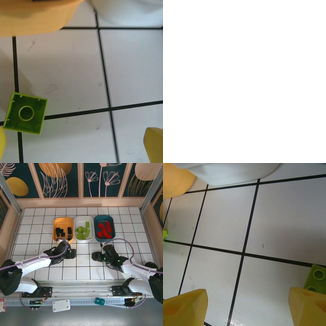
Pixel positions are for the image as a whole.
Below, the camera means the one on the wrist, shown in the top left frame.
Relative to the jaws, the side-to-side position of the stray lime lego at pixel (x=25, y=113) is 4.4 cm to the left.
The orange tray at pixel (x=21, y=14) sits 9.1 cm from the gripper's fingertips.
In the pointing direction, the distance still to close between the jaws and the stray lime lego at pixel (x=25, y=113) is 3.7 cm.
